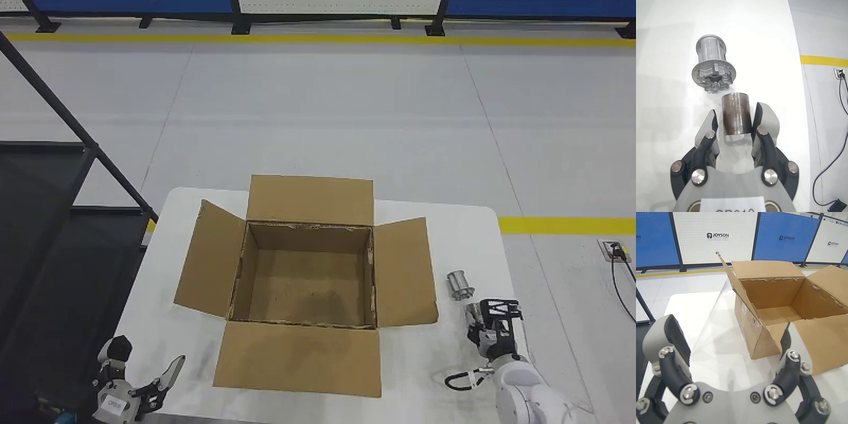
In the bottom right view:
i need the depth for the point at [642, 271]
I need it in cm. 209.1 centimetres
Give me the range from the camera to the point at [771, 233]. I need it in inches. 93.9 inches
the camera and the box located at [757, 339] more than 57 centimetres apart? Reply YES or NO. NO
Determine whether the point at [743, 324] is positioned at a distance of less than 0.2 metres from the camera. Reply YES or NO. NO
